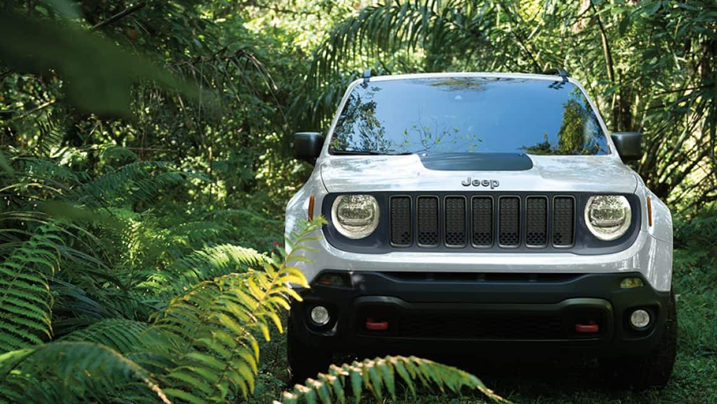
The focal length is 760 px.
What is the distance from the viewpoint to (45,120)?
17.5ft

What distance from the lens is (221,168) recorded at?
31.4 ft

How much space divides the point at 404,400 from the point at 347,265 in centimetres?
89

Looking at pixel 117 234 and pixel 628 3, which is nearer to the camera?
pixel 117 234

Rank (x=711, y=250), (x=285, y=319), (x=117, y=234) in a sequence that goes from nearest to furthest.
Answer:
1. (x=117, y=234)
2. (x=285, y=319)
3. (x=711, y=250)

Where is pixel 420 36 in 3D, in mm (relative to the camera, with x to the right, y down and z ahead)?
(841, -2248, 10418)

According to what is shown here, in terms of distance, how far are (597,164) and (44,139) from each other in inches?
148

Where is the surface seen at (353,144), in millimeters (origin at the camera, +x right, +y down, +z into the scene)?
(-28, -335, 4435)

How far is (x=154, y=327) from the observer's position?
252cm

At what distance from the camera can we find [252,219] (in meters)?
8.81

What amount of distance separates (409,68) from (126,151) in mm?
5882

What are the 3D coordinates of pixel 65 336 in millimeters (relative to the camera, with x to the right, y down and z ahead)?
(-1061, 488, 2730)

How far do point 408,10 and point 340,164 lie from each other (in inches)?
236

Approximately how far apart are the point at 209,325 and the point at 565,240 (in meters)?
1.93

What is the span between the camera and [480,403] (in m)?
4.00

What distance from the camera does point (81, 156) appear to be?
6.06 meters

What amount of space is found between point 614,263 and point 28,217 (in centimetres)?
273

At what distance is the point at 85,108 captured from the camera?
2.00 ft

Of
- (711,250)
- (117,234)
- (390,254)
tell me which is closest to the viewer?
(390,254)

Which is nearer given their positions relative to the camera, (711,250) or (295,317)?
(295,317)

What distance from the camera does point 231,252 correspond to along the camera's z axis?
4.61 metres

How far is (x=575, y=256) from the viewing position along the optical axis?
11.9 ft
